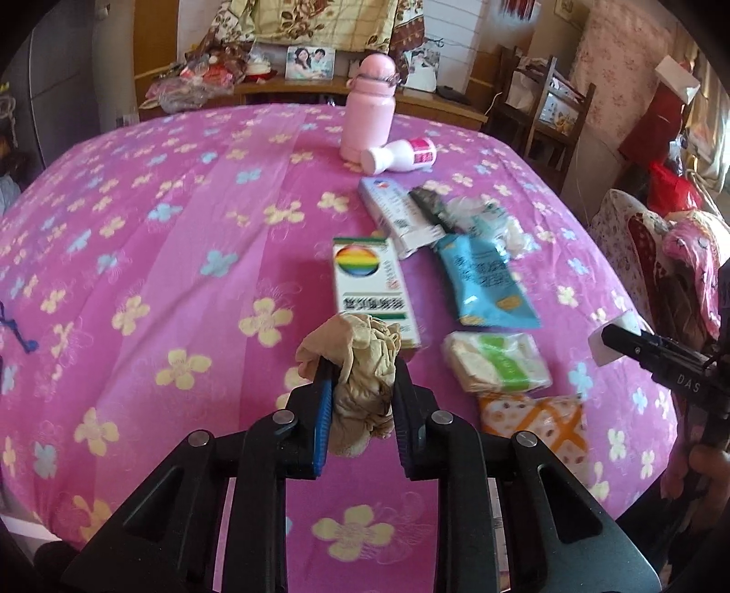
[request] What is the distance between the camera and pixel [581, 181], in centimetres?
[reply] I'd say 121.0 centimetres.
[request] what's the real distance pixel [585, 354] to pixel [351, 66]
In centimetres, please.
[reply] Roughly 168.4 centimetres in a straight line.
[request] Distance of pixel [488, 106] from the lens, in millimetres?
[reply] The depth is 1335 millimetres.
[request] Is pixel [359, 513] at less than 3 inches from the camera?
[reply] No.
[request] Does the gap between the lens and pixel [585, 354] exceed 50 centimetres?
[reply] No.
